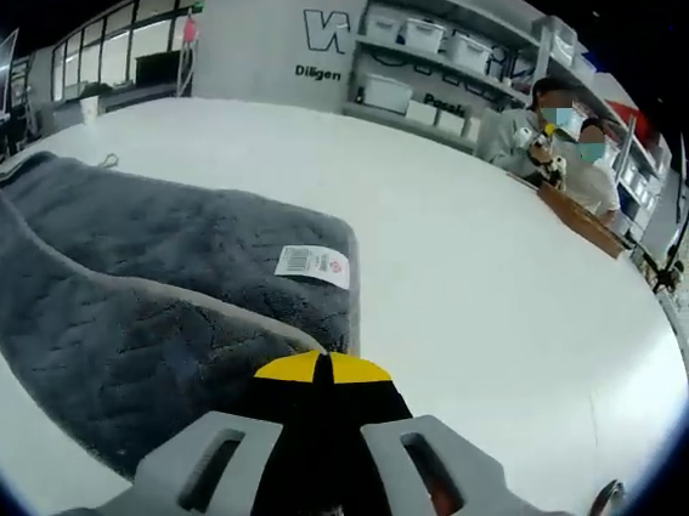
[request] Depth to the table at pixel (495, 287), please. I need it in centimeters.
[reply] 19.4
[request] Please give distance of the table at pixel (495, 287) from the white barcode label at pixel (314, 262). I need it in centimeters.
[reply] 17.4
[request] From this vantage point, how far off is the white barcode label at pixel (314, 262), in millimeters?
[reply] 174
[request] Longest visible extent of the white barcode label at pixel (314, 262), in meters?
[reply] 0.049
